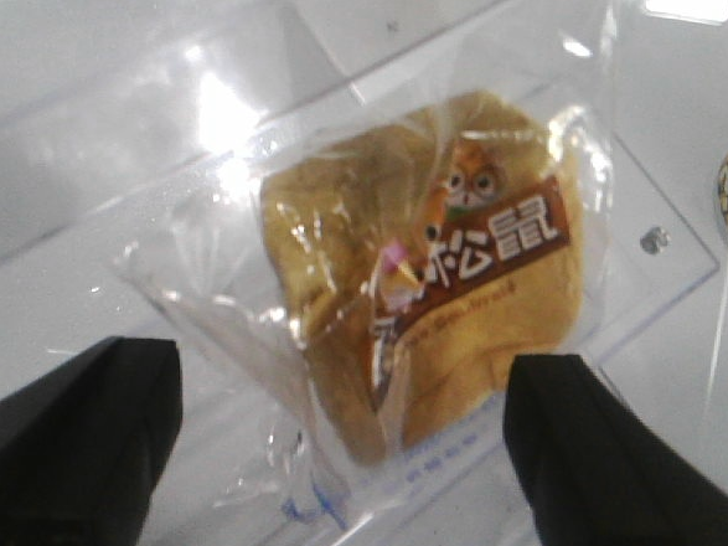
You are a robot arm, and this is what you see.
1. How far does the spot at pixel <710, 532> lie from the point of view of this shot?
7.0 cm
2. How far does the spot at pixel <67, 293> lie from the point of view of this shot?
27.4 cm
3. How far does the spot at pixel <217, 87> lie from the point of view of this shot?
32.0 cm
